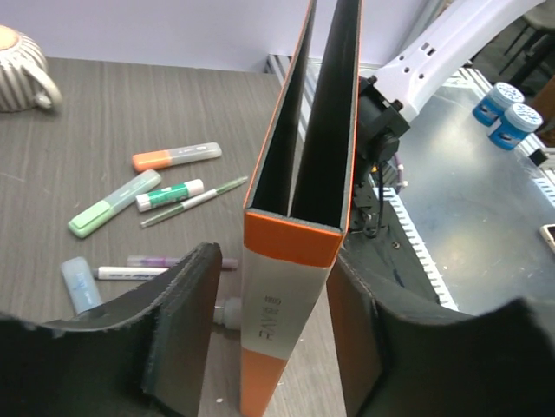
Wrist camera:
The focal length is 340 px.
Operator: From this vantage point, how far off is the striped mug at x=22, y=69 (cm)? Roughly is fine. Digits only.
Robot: 40
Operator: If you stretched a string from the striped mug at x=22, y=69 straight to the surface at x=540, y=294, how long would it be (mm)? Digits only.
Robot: 760
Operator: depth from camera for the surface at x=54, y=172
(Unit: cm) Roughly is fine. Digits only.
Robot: 41
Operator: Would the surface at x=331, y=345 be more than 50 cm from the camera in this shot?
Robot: Nope.
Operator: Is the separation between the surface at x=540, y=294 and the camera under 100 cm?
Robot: Yep.
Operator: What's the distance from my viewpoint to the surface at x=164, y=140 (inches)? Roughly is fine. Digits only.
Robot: 19
